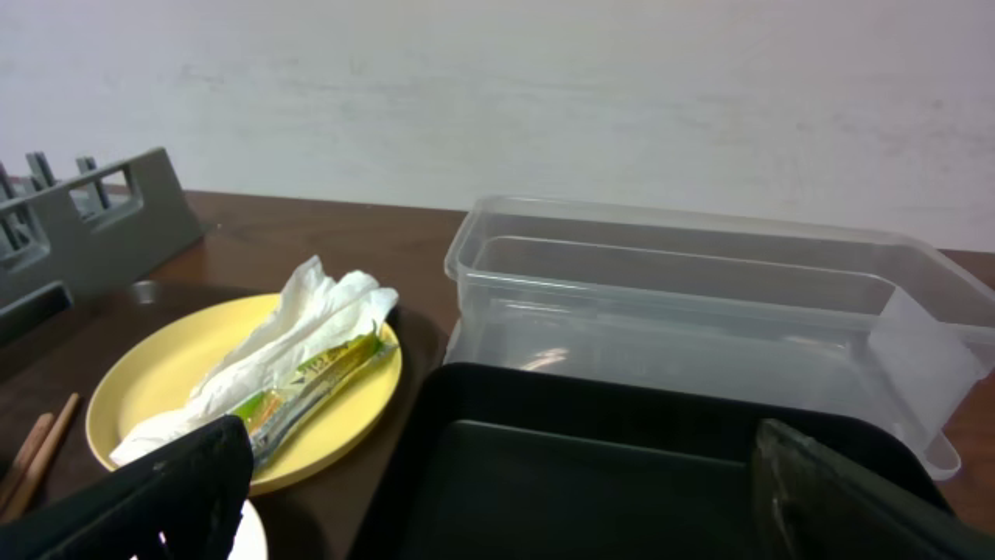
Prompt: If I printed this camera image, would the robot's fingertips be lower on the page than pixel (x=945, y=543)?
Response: no

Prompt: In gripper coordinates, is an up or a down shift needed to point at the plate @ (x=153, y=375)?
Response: down

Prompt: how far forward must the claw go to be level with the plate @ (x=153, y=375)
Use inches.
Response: 8.2 inches

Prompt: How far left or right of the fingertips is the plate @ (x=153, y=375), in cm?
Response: left: 23.3 centimetres

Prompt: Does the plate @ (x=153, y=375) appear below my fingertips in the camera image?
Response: no

